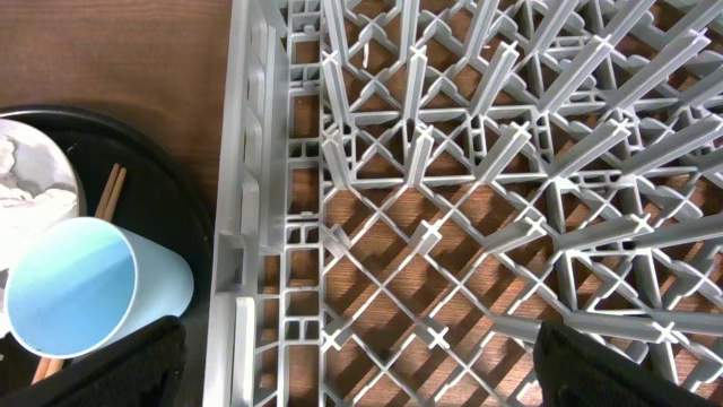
### The dishwasher rack at (475, 170) is how far from the camera (mm)? No need to be exact. Just the number.
273

### Are you pointing at the dishwasher rack at (475, 170) closely enough that the miss is under 50 mm? Reply YES or NO.
NO

